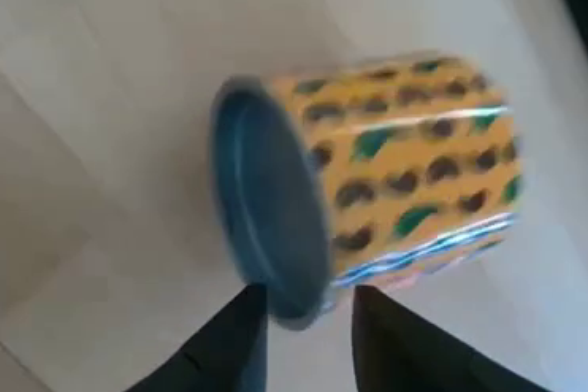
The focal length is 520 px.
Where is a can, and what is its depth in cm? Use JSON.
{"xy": [387, 154], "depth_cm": 11.4}
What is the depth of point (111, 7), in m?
0.143
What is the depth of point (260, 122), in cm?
13.9
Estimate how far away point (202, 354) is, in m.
0.073
